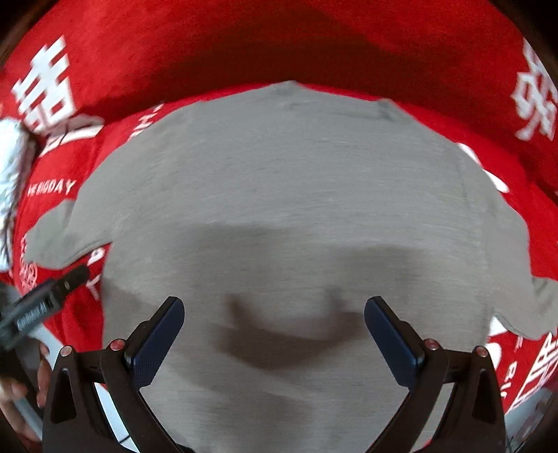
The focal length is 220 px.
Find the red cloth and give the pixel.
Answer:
(209,45)

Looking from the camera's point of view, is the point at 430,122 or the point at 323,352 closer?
the point at 323,352

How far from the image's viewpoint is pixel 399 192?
0.571ft

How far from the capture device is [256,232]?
16.9cm

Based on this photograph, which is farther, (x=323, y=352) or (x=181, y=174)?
(x=181, y=174)

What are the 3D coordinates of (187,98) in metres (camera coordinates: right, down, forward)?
(-0.117, -0.188, 0.229)

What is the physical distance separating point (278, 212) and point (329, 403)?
0.16 meters

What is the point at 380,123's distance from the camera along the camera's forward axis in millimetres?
190

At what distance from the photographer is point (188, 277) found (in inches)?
6.52

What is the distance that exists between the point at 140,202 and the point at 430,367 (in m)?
0.25

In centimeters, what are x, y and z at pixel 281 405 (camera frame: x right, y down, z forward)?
(0.6, 13.1, 13.0)

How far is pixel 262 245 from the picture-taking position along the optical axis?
0.17 m

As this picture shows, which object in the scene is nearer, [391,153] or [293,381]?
[293,381]

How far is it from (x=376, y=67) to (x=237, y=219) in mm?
210

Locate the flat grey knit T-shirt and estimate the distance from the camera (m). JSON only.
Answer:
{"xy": [279, 209], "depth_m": 0.173}

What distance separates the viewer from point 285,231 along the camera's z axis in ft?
0.55

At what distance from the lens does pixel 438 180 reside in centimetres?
17.4

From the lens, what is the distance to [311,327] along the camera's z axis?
15.1cm

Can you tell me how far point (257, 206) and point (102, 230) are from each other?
176 millimetres
